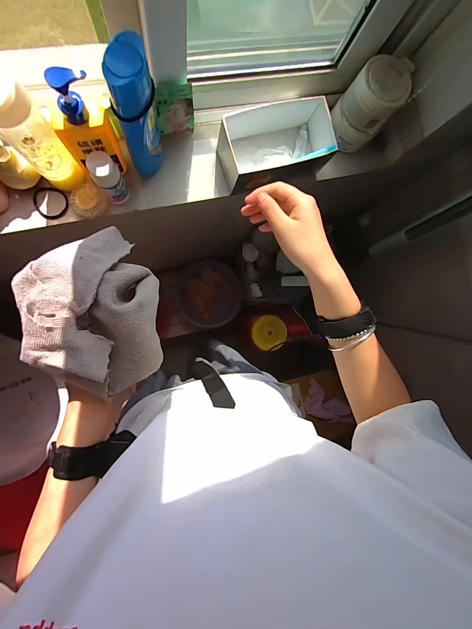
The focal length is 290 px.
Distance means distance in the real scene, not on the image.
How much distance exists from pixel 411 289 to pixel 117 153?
2.462 ft

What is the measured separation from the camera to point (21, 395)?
0.93 m

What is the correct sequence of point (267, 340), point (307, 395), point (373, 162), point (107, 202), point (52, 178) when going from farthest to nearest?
point (307, 395)
point (267, 340)
point (373, 162)
point (107, 202)
point (52, 178)

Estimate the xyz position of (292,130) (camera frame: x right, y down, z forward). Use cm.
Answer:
(10.8, -34.9, 54.6)

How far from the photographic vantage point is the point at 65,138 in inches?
15.11

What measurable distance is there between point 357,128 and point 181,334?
877 millimetres

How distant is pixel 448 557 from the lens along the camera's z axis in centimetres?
18.1

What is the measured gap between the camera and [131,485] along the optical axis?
10.16 inches

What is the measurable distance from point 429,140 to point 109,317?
79.0cm

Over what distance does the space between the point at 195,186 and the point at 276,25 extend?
0.35 metres

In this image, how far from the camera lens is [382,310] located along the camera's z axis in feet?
2.79

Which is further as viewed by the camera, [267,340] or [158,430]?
[267,340]

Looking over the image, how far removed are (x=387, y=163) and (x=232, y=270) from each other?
25.11 inches

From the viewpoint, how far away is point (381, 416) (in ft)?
1.03

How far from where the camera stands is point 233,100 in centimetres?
52.8

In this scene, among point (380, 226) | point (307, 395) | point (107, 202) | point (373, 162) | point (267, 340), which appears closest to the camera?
point (107, 202)

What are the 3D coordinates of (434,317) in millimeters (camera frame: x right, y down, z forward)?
(501, 9, 727)

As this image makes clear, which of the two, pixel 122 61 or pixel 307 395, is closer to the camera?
pixel 122 61

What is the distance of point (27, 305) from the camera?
0.29 metres

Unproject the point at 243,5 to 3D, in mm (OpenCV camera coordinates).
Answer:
(14, -558, 520)

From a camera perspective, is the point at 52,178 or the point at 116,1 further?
the point at 52,178

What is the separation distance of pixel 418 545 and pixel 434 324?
2.198 feet

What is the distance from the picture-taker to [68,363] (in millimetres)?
299
